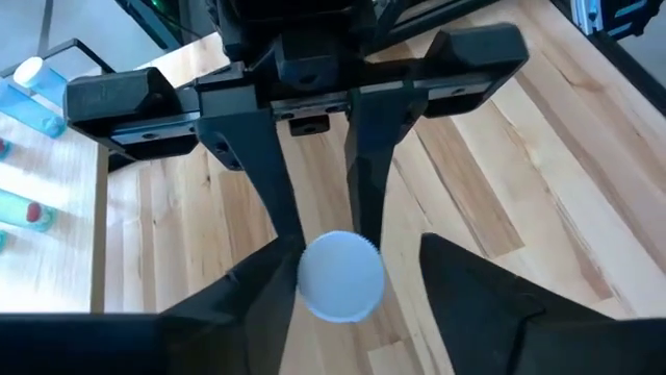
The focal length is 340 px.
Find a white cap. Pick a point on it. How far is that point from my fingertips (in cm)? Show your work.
Where the fingertips would meet: at (366, 249), depth ≈ 11.0 cm
White cap: at (340, 267), depth ≈ 10.2 cm
Forward = object depth − fingertip depth = 10.2 − 11.0 = -0.8 cm
Right of the fingertips ≈ -0.8 cm
Down from the fingertips ≈ 0.4 cm
Straight-line distance = √(forward² + right² + down²) = √((-0.8)² + (-0.8)² + 0.4²) = 1.2 cm
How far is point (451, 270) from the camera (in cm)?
8.5
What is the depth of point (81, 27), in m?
2.288
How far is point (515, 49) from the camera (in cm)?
13.7
